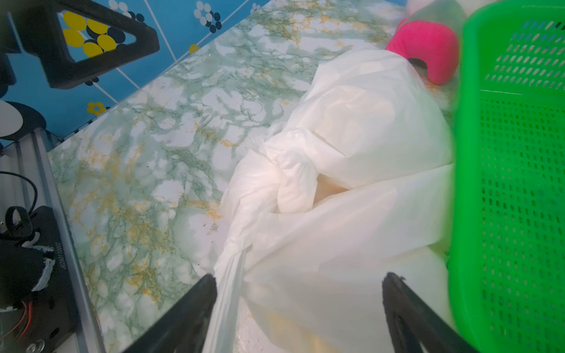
camera distance the spot at pixel (x=118, y=181) minus the spot at pixel (x=488, y=205) - 3.7 inches.
camera distance the spot at pixel (x=69, y=108) minus the spot at pixel (x=94, y=324) - 7.5 inches.
camera distance the spot at pixel (x=368, y=26) minus the spot at pixel (x=192, y=290) - 13.0 inches.
the spot at pixel (x=209, y=243) depth estimate - 10.0 inches.
d(the spot at pixel (x=118, y=181), the spot at pixel (x=368, y=26)) - 20.9 inches.
